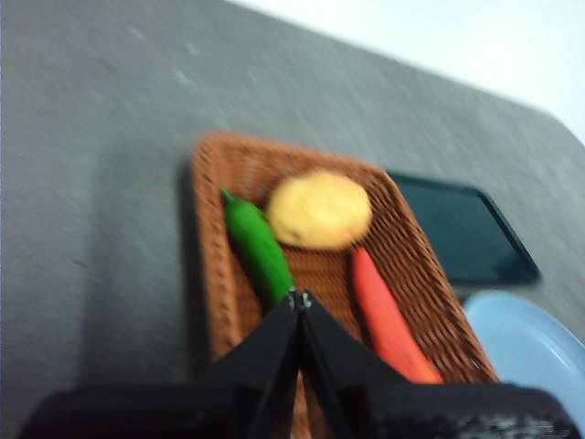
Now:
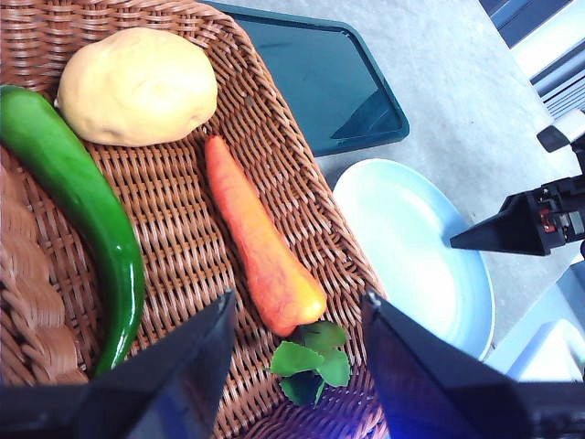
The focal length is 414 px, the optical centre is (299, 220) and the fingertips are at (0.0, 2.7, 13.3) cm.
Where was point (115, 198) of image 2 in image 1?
[292, 277]
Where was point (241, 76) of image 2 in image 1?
[389, 212]
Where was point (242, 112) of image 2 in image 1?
[387, 238]
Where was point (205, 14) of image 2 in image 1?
[365, 167]
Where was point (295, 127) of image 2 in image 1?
[430, 249]
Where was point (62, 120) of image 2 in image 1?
[267, 223]
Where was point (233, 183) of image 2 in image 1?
[373, 285]
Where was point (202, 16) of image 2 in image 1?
[363, 168]
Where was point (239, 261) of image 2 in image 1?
[372, 347]
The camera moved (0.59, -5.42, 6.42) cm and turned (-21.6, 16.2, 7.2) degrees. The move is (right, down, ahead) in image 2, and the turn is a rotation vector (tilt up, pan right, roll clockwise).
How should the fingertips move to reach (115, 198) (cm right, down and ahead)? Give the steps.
Same point in image 1: (292, 277)
Lens distortion: small
Corrected for the turn = (292, 277) rotated by (21.6, -16.2, -7.2) degrees = (166, 125)
Shift in y = 125 - 198 = -73 px
Pixels from centre = 125 - 220 = -95 px
Depth = (focal length * move down - pixels from centre * move ahead) / shift = (414 * (-5.42) - (-95) * 6.42) / (-73) = (-2243.88 - (-609.9)) / (-73) = -1633.98 / (-73) = 22.4 cm
Right of the camera = (x - centre x) * depth / focal length = (115 - 299) * 22.4 / 414 = -10.0 cm
Down from the camera = (y - centre y) * depth / focal length = (198 - 220) * 22.4 / 414 = -1.2 cm
From the fingertips = (right, down, depth) - fingertips = (-10.0, -1.2, 22.4) - (0.0, 2.7, 13.3) = (-10.0, -3.9, 9.1) cm
Would the fingertips close on that exact spot? no
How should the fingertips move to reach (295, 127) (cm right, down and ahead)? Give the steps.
Same point in image 1: (430, 249)
Lens distortion: small
Corrected for the turn = (430, 249) rotated by (21.6, -16.2, -7.2) degrees = (304, 81)
Shift in y = 81 - 127 = -46 px
Pixels from centre = 81 - 220 = -139 px
Depth = (focal length * move down - pixels from centre * move ahead) / shift = (414 * (-5.42) - (-139) * 6.42) / (-46) = (-2243.88 - (-892.38)) / (-46) = -1351.5 / (-46) = 29.4 cm
Right of the camera = (x - centre x) * depth / focal length = (295 - 299) * 29.4 / 414 = -0.3 cm
Down from the camera = (y - centre y) * depth / focal length = (127 - 220) * 29.4 / 414 = -6.6 cm
From the fingertips = (right, down, depth) - fingertips = (-0.3, -6.6, 29.4) - (0.0, 2.7, 13.3) = (-0.3, -9.3, 16.1) cm
Would the fingertips close on that exact spot? no
